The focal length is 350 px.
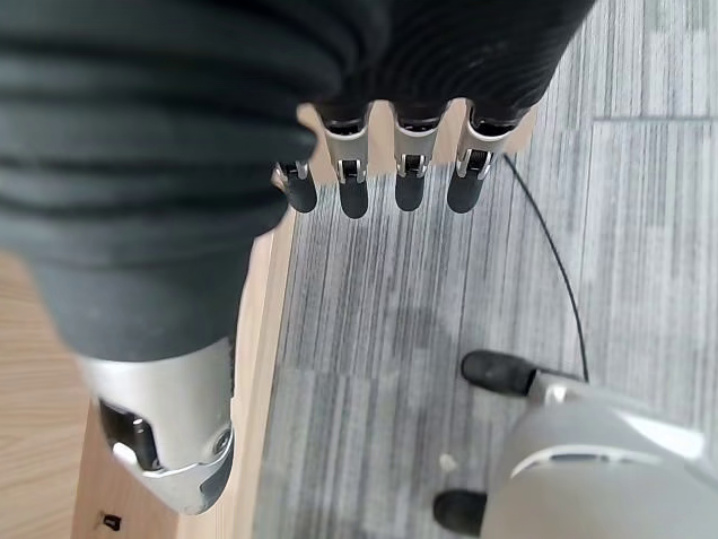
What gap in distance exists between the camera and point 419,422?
0.593 metres

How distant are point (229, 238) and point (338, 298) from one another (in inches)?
24.24

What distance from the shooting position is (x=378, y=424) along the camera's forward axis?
0.609 meters

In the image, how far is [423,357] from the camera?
2.000 feet

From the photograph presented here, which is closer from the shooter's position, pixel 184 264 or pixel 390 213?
pixel 184 264

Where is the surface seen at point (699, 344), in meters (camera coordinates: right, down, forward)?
(0.482, 0.106, 0.520)

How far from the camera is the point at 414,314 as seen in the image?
2.055 ft

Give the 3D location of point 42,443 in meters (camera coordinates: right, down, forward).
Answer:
(-0.544, 0.299, 0.573)

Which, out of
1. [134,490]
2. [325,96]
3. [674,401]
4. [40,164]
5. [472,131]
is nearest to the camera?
[40,164]

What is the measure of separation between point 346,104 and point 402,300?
556 mm

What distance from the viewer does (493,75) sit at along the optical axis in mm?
82

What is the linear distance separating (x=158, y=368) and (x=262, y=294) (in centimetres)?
59.9

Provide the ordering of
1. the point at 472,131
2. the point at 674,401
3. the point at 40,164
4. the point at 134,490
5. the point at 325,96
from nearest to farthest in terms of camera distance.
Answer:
the point at 40,164
the point at 325,96
the point at 472,131
the point at 674,401
the point at 134,490

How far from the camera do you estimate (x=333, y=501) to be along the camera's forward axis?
60.5 cm

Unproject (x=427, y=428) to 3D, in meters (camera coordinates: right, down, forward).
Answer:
(0.114, 0.264, 0.588)

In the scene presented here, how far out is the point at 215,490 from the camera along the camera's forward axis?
92 mm

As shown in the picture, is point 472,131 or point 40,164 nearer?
point 40,164

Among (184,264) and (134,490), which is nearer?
(184,264)

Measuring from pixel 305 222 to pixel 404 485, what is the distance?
19.97 inches

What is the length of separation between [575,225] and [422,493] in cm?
49.5

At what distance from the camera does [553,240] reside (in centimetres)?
59.3

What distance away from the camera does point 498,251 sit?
2.002ft

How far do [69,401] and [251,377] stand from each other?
33.6cm
